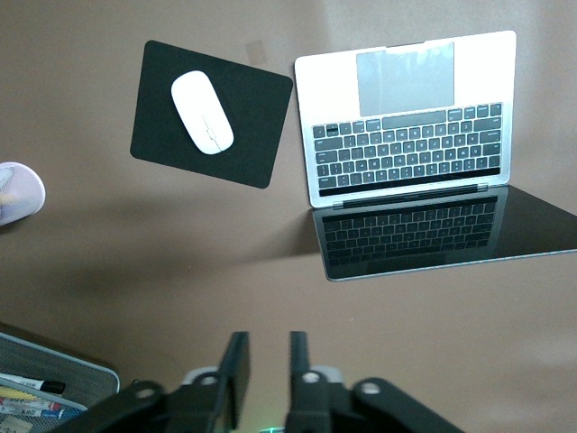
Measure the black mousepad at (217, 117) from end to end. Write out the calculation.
Actual span ~ 20.5 cm
Edge pixels: (138, 98), (281, 132)
Span in the image = sqrt((281 - 138)**2 + (132 - 98)**2) = 147 px
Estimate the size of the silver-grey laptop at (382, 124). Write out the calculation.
Actual span ~ 30.0 cm
Edge pixels: (303, 134), (511, 108)
Span in the image = sqrt((511 - 303)**2 + (134 - 108)**2) = 210 px
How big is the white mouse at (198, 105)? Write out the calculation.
Actual span ~ 11.0 cm
Edge pixels: (184, 74), (218, 151)
Span in the image = sqrt((218 - 184)**2 + (151 - 74)**2) = 84 px
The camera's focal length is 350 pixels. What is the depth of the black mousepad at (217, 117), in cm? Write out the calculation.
Depth = focal length * actual span / span in the image = 350 * 20.5 / 147 = 48.8 cm
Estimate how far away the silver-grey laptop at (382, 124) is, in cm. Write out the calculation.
Depth = focal length * actual span / span in the image = 350 * 30.0 / 210 = 50.0 cm
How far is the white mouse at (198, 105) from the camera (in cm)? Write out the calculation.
Depth = focal length * actual span / span in the image = 350 * 11.0 / 84 = 45.8 cm
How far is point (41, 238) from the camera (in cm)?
53.7
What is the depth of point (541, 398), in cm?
63.6
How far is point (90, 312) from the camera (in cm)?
57.2
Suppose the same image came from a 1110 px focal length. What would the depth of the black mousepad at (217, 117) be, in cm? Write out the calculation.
Depth = focal length * actual span / span in the image = 1110 * 20.5 / 147 = 154.8 cm
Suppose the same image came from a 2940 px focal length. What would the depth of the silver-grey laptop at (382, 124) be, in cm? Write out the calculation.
Depth = focal length * actual span / span in the image = 2940 * 30.0 / 210 = 420.0 cm
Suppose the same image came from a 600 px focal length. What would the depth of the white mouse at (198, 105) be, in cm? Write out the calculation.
Depth = focal length * actual span / span in the image = 600 * 11.0 / 84 = 78.6 cm
